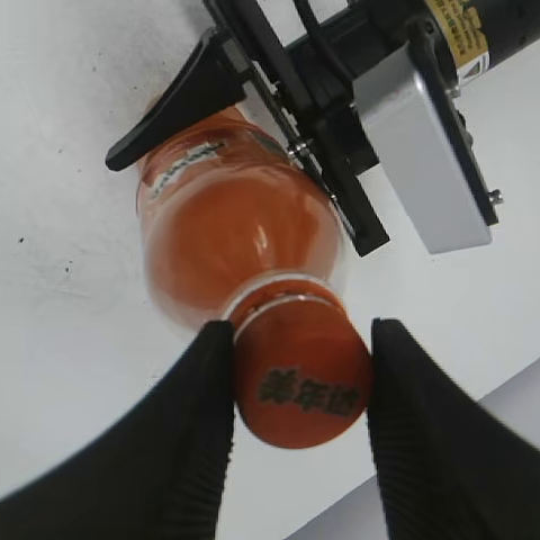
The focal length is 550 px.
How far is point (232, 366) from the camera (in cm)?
10.8
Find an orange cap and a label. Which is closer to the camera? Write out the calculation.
Orange cap: pixel (303, 365), depth ≈ 10.7 cm
Label: pixel (460, 23), depth ≈ 24.4 cm
Comparison: 10.7 < 24.4
Closer to the camera: orange cap
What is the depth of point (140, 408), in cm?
8.4
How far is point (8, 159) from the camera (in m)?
0.30
